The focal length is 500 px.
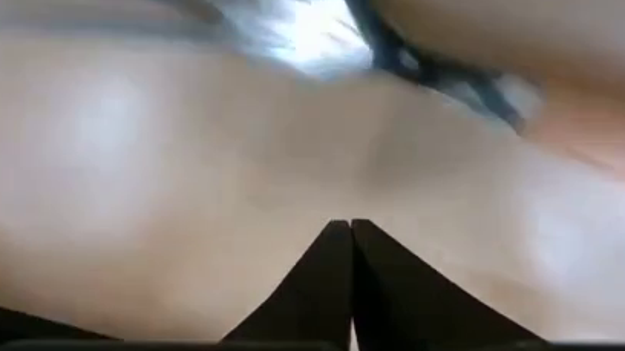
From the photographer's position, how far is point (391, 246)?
0.089 m

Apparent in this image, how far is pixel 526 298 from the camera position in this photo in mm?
147

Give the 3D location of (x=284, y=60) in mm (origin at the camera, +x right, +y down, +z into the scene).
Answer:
(-5, -21, 90)

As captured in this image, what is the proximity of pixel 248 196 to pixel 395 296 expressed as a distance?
59mm

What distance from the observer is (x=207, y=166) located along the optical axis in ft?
0.373

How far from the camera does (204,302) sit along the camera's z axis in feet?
0.542

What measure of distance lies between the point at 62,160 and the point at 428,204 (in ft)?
0.288

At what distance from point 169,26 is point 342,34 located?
0.100ft

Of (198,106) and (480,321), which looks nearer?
(480,321)

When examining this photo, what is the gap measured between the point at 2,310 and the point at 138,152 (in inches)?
4.71

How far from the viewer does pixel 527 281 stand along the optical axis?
0.459ft

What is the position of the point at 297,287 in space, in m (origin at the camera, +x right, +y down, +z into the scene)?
(-0.002, 0.016, 0.072)

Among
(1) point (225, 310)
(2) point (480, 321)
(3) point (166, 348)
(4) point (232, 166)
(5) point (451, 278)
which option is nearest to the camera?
(3) point (166, 348)

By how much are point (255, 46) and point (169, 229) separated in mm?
66

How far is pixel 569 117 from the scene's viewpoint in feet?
0.311

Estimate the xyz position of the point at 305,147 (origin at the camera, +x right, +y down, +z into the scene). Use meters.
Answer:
(-0.002, -0.006, 0.107)

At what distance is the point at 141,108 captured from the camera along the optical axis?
0.102m

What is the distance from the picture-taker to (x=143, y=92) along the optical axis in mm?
98

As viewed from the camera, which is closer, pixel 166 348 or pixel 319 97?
pixel 166 348

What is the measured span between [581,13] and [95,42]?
0.084 m

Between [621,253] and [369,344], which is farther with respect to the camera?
[621,253]

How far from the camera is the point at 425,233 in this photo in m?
0.127

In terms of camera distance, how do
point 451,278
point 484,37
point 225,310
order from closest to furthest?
point 484,37 < point 451,278 < point 225,310
